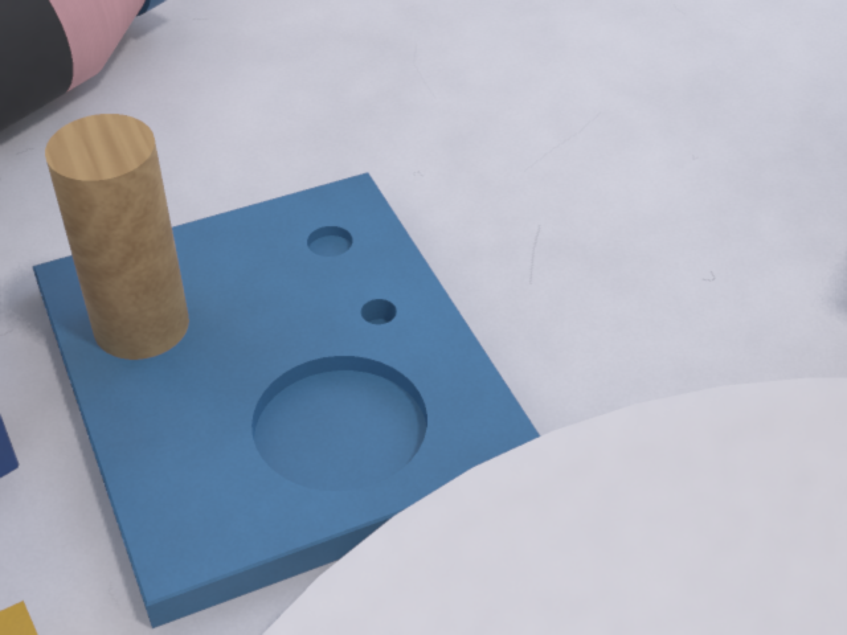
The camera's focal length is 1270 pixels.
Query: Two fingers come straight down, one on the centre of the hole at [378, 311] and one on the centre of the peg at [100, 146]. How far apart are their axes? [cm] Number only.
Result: 5
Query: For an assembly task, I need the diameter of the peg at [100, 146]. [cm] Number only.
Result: 2
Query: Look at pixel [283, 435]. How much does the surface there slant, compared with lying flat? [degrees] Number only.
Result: 0
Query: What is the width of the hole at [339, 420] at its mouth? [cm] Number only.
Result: 4
